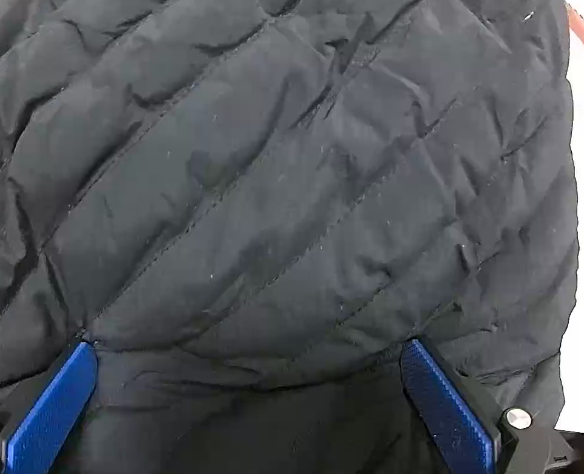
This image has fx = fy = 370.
Checking: how far is the surface at 87,301 from my camera right now? Roughly is fine.
Answer: It's 10 centimeters away.
Estimate the depth separation of the surface at 498,221 relative to the surface at 479,435. Roughly is fine.
Answer: Around 6 centimeters, I think.
Where along the depth axis is the surface at 209,290, counting from the camera? Roughly is fine.
Answer: It's roughly 11 centimeters from the lens.
Give me the depth of the surface at 366,270. Roughly is fine.
Answer: 11 centimeters.
What distance is the surface at 511,364 from the camera at? Roughly is fine.
Answer: Somewhere near 12 centimeters.
Give me the range from the camera to the surface at 286,443. Roughly is fine.
Answer: 10 centimeters from the camera.
Please estimate how far the surface at 479,435 lies from the surface at 511,364. Roughly is fine.
Answer: My estimate is 7 centimeters.
Q: distance between the surface at 286,443 and the surface at 87,301? Roughly is fine.
Answer: Approximately 8 centimeters.
